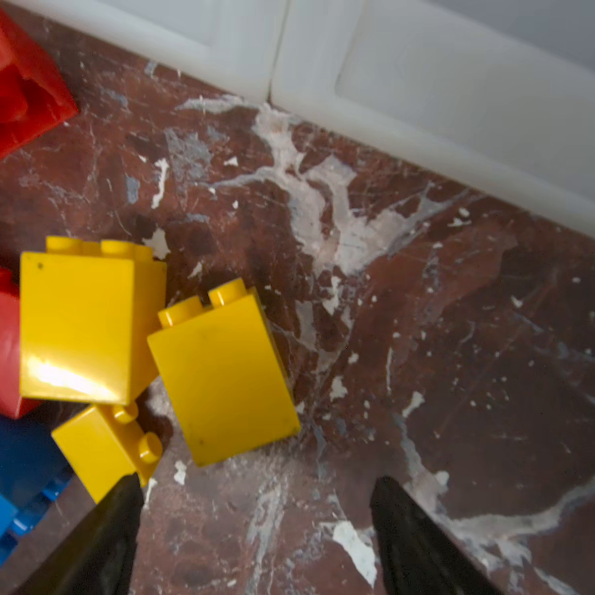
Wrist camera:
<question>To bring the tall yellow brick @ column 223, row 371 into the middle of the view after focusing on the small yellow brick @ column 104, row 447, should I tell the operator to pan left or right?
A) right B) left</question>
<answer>A</answer>
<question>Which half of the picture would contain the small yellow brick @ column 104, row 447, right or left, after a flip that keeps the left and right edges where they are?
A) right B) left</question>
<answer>B</answer>
